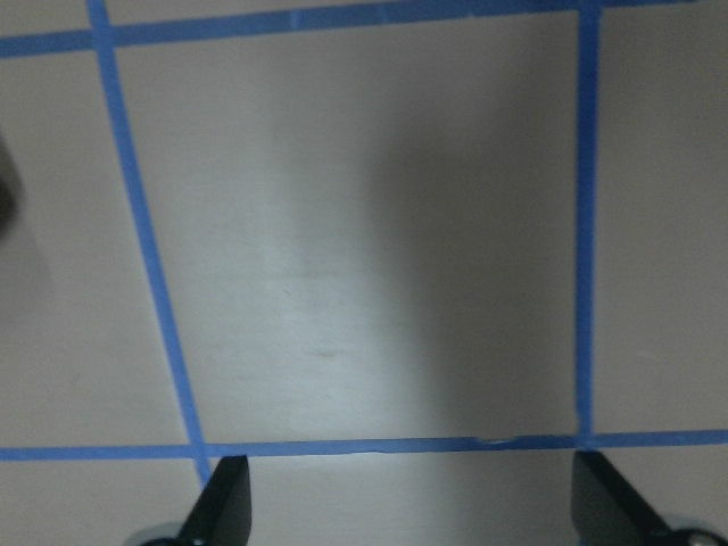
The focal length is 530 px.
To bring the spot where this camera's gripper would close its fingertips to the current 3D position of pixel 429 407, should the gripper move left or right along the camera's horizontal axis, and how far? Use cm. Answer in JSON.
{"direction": "right", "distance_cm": 2.5}

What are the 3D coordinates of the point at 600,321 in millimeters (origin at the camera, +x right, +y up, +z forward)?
(129, -26, 292)

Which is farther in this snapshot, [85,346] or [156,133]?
[85,346]

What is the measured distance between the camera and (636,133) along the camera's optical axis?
10.23 inches

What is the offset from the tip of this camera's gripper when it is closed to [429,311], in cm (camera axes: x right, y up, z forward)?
(2.3, 3.7, 13.6)

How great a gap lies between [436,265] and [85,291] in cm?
20.1

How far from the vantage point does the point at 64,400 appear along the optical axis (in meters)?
0.33

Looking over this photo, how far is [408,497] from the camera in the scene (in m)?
0.34

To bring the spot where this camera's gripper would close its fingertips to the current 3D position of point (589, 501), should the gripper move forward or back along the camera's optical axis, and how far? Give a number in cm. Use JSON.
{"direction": "back", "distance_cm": 2.6}

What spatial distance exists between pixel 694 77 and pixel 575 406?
0.18 metres

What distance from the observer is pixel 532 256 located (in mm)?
282

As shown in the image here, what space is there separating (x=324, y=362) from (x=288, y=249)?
71mm

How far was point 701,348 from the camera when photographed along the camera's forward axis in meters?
0.29

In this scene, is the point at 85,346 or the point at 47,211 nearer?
the point at 47,211

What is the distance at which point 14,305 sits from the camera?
0.31 m

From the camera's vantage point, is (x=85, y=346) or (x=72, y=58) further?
(x=85, y=346)

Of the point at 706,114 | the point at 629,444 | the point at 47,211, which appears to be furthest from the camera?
the point at 629,444

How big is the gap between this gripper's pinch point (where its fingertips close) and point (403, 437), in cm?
16.8

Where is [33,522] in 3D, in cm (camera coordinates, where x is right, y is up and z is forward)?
(-23.0, -17.1, 36.2)

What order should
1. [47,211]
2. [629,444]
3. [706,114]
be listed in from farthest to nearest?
[629,444] → [47,211] → [706,114]

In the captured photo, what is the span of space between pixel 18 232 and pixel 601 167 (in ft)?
1.04

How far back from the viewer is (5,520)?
0.36 meters

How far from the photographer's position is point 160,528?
35.7 cm

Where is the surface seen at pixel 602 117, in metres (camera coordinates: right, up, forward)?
(0.115, 0.077, 0.258)

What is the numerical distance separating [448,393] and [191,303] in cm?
15.8

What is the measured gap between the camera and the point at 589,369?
0.30 m

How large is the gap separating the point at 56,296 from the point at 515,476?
296 mm
